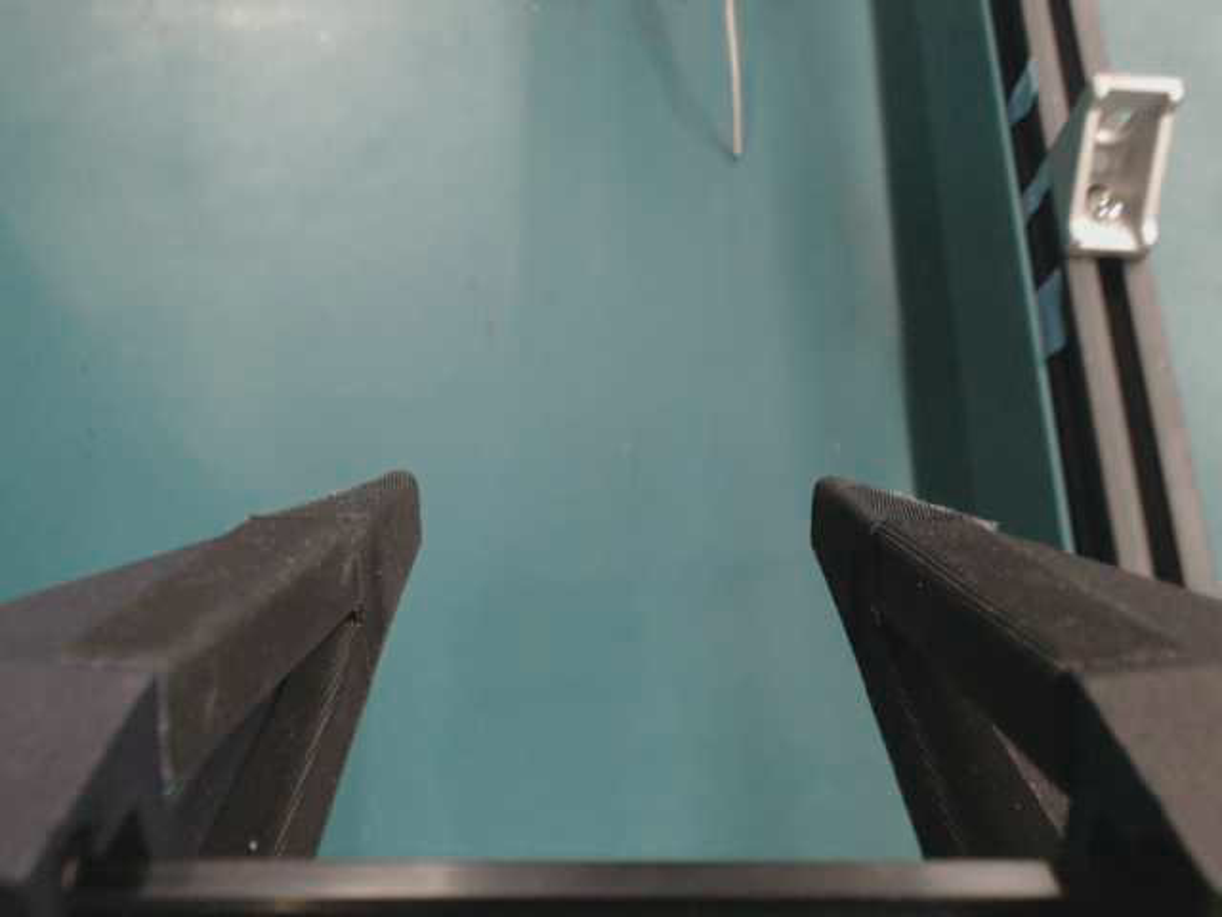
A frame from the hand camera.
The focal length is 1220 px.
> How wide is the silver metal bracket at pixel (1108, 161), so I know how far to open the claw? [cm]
2.4
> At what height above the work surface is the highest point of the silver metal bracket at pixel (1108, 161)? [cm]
6.2
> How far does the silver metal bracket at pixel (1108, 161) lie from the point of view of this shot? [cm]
27.6
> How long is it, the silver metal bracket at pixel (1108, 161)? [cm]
3.8
